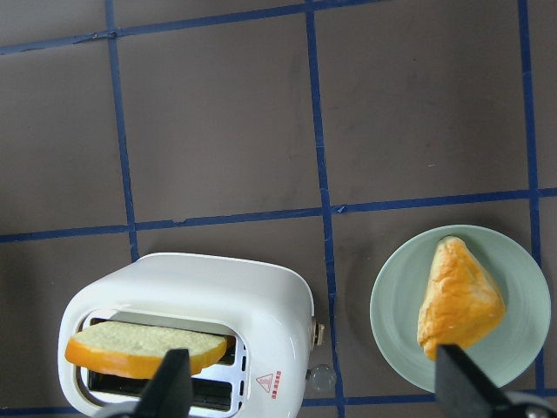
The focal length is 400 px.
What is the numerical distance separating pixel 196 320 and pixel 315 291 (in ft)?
0.62

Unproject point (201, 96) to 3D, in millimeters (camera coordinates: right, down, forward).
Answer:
(-96, -137, 492)

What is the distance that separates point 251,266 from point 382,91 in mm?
254

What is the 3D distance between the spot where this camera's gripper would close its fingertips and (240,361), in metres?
0.20

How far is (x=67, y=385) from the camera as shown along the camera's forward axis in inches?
14.14

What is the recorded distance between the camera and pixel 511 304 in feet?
1.53

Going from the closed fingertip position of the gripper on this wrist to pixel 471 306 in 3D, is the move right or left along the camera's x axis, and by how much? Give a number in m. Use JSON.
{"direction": "right", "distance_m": 0.192}

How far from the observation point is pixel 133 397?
36.2 cm

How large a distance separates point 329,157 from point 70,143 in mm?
326

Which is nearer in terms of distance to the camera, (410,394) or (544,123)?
(544,123)

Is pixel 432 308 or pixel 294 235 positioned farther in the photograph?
pixel 294 235

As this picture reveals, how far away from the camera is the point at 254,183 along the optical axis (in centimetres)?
49.3

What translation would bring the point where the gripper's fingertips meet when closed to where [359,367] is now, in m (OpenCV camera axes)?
(0.085, 0.137, 0.337)

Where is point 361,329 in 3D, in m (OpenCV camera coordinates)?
(0.099, 0.147, 0.493)

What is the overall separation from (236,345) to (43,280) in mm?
333

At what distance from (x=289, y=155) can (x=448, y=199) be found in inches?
7.62

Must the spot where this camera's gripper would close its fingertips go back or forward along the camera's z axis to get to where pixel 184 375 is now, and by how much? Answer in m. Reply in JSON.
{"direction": "back", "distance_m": 0.022}

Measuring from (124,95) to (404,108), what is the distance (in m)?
0.34

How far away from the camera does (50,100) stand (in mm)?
511

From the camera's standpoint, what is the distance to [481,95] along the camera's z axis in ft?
1.51

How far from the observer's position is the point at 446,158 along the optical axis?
1.539 feet

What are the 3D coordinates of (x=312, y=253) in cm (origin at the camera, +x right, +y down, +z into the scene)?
(3.9, 5.4, 49.3)

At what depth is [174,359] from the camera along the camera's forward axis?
0.14 metres

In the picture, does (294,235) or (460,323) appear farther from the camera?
(294,235)

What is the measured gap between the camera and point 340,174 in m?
0.48
